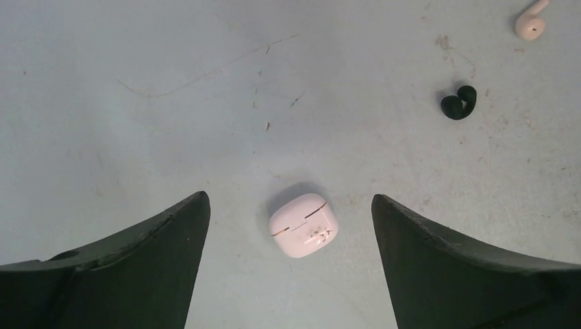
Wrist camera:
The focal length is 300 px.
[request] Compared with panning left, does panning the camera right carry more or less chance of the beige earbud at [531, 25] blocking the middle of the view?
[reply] more
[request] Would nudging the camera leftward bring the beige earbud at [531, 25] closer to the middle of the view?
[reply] no
